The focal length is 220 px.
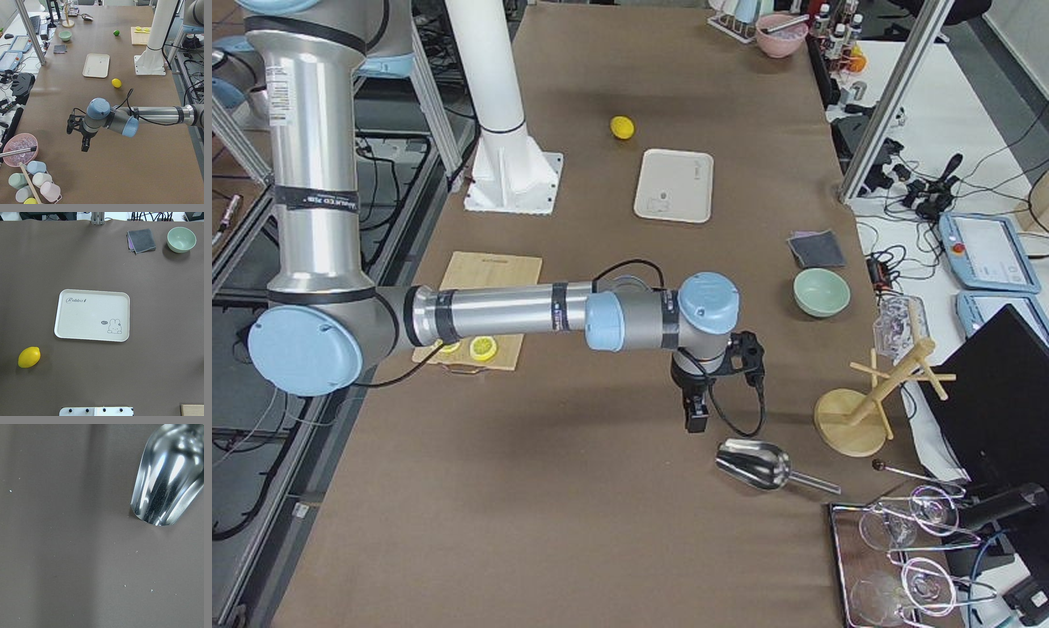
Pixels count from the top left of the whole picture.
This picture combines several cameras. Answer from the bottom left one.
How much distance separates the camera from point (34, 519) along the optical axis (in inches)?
13.46

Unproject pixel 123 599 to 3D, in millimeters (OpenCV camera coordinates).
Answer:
(33, 112, 335)

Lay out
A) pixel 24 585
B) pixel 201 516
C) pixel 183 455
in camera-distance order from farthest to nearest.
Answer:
pixel 24 585 → pixel 201 516 → pixel 183 455

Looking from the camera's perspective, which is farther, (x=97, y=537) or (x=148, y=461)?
(x=97, y=537)

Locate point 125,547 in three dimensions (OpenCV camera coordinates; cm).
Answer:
(3.5, 3.2, 33.3)

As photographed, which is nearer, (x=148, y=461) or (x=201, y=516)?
(x=148, y=461)

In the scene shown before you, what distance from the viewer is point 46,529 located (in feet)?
1.118

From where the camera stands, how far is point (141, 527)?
13.02 inches

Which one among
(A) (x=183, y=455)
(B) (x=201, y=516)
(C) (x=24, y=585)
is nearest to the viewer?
(A) (x=183, y=455)

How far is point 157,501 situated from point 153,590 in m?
0.134

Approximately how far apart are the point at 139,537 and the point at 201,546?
0.305 ft

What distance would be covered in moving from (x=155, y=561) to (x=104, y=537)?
0.085 meters

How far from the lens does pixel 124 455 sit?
33.0 centimetres

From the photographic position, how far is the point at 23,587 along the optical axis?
34.5 centimetres

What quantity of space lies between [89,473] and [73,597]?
190 millimetres

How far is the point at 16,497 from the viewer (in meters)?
0.343

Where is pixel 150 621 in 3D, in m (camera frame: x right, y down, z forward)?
(0.074, 0.144, 0.332)

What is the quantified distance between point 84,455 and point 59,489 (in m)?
0.063

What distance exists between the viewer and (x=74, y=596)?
0.340 meters

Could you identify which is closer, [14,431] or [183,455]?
[183,455]

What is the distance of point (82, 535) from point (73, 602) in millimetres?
103

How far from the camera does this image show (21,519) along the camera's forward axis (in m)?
0.343

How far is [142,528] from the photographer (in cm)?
33.0
